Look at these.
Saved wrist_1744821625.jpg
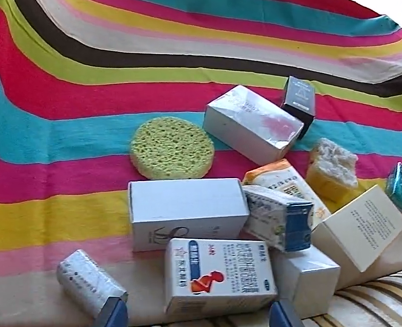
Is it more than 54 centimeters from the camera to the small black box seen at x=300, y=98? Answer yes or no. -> No.
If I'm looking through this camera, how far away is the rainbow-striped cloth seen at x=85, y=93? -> 33.8 centimeters.
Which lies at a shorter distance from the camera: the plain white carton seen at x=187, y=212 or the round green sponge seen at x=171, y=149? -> Going with the plain white carton.
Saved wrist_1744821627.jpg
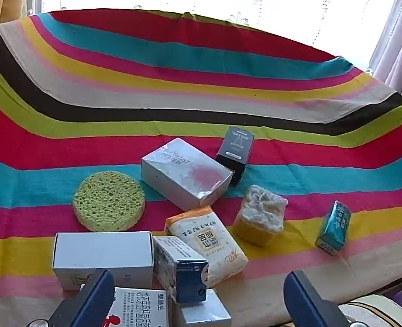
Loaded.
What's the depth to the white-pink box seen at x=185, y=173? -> I'd say 29.4 centimeters.
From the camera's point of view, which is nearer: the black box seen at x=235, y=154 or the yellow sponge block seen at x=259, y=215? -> The yellow sponge block is nearer the lens.
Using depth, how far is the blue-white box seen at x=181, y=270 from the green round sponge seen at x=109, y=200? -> Best guess: 13.5 centimeters.
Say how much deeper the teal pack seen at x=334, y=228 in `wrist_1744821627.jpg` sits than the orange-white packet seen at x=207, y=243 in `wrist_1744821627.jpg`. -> The teal pack seen at x=334, y=228 in `wrist_1744821627.jpg` is 5.3 centimeters farther back.
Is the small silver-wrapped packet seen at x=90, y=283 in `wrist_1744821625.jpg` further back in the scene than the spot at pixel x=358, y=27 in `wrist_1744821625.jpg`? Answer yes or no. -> No.
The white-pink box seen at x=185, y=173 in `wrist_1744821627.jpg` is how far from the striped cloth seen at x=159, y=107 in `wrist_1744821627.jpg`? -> 21.4 centimeters
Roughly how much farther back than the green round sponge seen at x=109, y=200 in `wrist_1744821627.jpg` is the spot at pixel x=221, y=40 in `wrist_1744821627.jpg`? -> 34.3 centimeters.
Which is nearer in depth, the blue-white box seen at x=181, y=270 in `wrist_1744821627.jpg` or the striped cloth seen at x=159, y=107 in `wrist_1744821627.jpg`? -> Closer: the blue-white box
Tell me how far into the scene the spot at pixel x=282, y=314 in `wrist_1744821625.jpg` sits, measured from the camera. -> 9.4 centimeters from the camera.
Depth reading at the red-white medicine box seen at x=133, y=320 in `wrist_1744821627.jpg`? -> Roughly 16.0 centimeters from the viewpoint.
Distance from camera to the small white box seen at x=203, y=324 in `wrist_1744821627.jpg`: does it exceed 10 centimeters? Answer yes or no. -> Yes.
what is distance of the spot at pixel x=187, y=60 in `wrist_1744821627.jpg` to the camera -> About 60.1 centimeters from the camera.
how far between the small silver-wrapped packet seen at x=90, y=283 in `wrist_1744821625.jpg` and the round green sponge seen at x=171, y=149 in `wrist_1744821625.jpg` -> approx 14.6 centimeters
